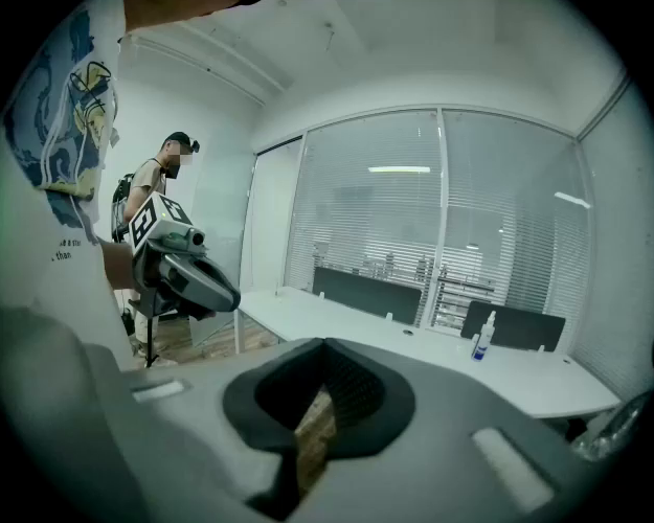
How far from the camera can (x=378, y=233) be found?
1.066m

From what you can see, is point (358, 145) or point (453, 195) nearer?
point (453, 195)

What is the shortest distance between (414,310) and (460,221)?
0.625 m

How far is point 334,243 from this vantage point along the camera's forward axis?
123.6 cm

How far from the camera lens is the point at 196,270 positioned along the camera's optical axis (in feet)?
0.494

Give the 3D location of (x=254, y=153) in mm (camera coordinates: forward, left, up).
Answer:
(1902, 1047, 1574)

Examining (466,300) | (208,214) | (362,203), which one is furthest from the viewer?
(208,214)

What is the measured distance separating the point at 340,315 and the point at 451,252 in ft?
2.618

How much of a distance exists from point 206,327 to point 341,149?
243.9 centimetres

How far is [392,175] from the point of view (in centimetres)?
100.4

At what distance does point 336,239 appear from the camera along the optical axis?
122.8 centimetres

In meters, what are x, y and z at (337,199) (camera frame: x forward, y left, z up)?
(1.229, -0.085, 0.507)

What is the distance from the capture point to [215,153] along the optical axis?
153.8 centimetres

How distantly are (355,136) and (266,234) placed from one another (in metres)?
1.367

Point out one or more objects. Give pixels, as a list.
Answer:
- window blinds [408,192]

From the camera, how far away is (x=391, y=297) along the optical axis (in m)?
0.979

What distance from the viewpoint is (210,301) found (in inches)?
5.70

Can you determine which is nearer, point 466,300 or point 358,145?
point 466,300
